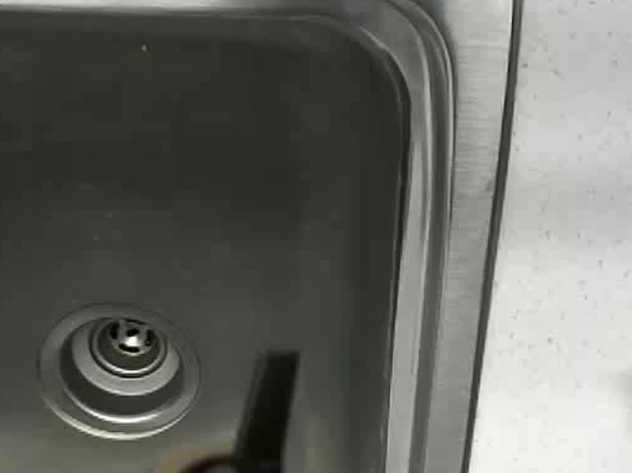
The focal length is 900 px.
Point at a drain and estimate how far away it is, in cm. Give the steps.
Location: (118, 365)
Edge pixels: (40, 371), (197, 371)
Size in pixels = 197 - 40 = 157 px
True size ≈ 11.2 cm
Depth = focal length * true size / size in pixels = 900 * 11.2 / 157 = 64.2 cm
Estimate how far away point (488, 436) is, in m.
0.542
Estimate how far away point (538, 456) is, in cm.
55.3
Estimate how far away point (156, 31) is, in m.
0.533
